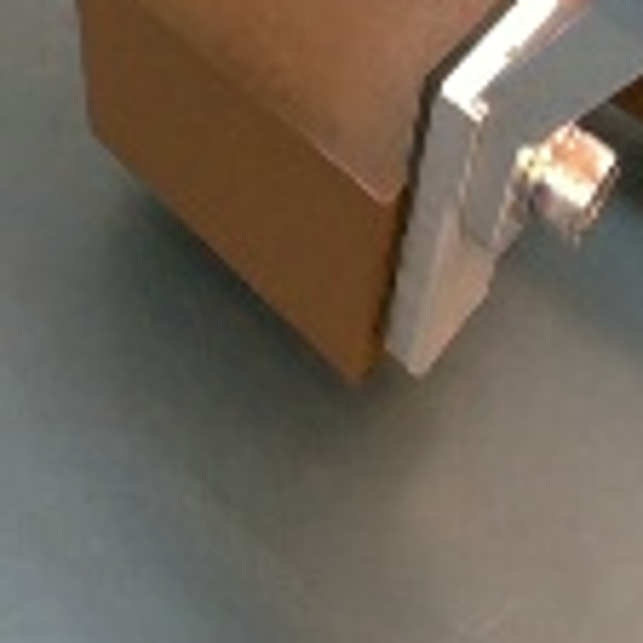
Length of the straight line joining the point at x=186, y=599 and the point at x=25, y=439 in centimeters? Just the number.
3.4
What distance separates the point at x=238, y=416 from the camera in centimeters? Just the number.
14.8
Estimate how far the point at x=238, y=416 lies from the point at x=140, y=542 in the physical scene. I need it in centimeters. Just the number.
2.3
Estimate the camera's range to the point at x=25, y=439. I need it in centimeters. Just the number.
14.2
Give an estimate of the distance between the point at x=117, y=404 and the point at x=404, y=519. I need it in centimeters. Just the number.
4.8
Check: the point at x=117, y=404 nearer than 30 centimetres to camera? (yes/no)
yes
